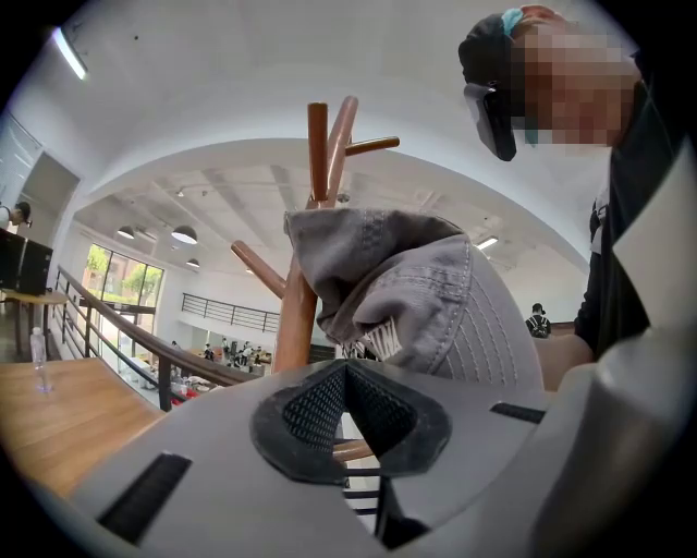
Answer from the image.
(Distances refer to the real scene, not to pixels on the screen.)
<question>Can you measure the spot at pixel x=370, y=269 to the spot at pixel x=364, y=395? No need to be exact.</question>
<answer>About 79 mm apart.</answer>
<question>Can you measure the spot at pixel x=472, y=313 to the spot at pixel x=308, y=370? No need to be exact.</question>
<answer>About 103 mm apart.</answer>
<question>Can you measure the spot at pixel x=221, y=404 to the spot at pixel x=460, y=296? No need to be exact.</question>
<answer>About 133 mm apart.</answer>
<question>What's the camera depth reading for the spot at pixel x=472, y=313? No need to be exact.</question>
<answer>It's roughly 83 mm from the lens.</answer>
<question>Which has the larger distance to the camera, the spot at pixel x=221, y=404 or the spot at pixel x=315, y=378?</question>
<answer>The spot at pixel x=315, y=378, it's more distant.</answer>
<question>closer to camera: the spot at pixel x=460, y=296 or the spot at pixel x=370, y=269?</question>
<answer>The spot at pixel x=460, y=296 is nearer.</answer>
